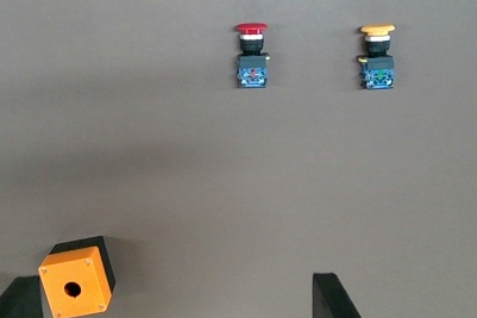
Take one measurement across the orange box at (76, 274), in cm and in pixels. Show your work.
Physical span ≈ 9.8 cm
Opposite edges: (68, 241), (86, 313)
Span in pixels = √((86 - 68)² + (313 - 241)²) = 74 px
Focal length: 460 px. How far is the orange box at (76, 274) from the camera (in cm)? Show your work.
Depth = focal length × physical span / span in pixels = 460 × 9.8 / 74 = 60.9 cm
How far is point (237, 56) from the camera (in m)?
0.585
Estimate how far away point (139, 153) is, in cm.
61.3
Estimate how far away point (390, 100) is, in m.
0.593
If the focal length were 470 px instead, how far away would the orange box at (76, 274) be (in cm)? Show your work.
Depth = focal length × physical span / span in pixels = 470 × 9.8 / 74 = 62.2 cm
